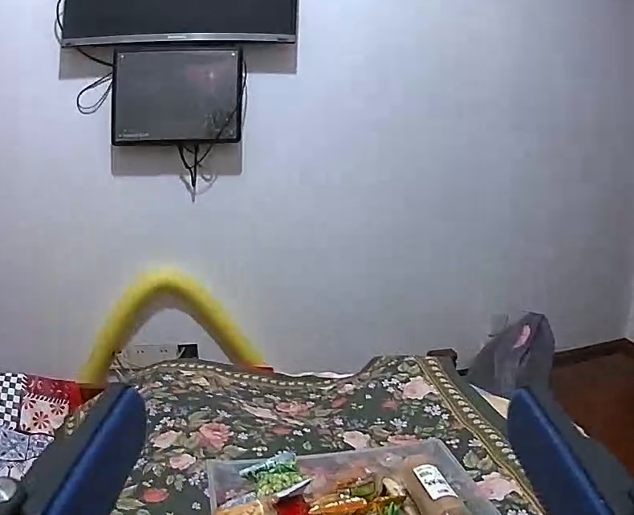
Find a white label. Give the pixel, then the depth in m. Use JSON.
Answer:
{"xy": [436, 493], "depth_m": 0.407}

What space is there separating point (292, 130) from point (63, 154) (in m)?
0.737

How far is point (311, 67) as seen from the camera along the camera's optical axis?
1.502 metres

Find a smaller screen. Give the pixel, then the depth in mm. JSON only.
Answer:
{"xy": [177, 96], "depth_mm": 1352}

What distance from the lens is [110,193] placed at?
144.2 centimetres

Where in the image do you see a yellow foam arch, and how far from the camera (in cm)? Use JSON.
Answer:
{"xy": [166, 284], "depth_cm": 152.8}

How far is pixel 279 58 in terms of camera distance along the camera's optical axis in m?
1.472

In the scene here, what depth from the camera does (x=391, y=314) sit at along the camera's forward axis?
1.779 m

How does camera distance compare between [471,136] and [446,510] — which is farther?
[471,136]

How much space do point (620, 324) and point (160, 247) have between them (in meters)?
2.159

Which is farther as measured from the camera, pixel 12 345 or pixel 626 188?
pixel 626 188

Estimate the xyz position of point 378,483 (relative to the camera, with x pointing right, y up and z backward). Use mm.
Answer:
(59, -219, -442)

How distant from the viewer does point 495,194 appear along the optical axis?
177.0 cm

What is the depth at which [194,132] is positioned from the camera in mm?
1391

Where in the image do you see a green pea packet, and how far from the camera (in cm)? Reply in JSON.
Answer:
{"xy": [280, 473], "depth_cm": 43.0}

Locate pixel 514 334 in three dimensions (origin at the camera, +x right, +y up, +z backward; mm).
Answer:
(727, -285, -1703)

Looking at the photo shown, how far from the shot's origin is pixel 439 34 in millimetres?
1571

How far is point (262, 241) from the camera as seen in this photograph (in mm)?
1598

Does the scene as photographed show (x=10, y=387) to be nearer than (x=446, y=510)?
No

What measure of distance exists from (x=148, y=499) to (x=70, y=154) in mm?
1226

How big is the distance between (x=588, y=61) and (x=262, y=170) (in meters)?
1.443
